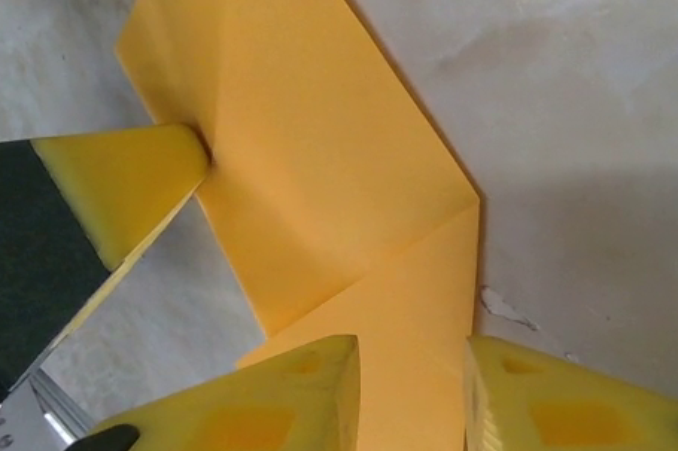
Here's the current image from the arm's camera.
> How far are the gripper fingertips from the paper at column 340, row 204?
42 mm
